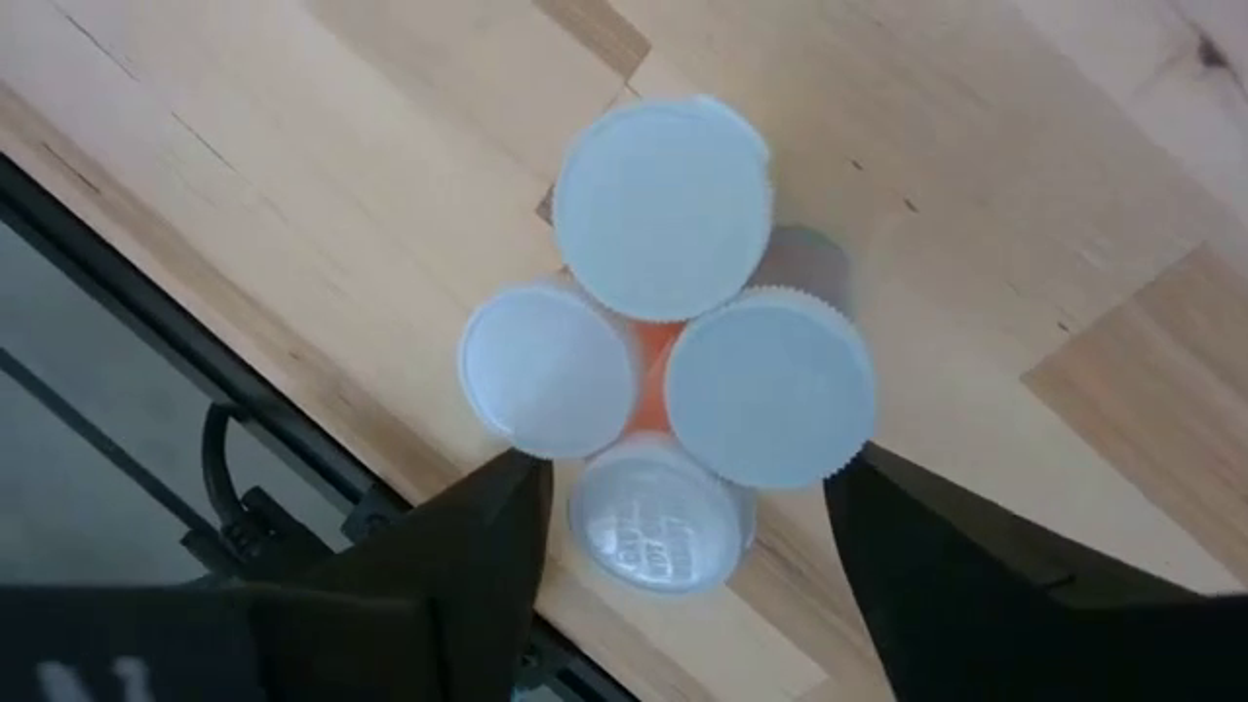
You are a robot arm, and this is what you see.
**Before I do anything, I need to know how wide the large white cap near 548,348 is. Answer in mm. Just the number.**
26

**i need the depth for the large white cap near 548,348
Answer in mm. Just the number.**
89

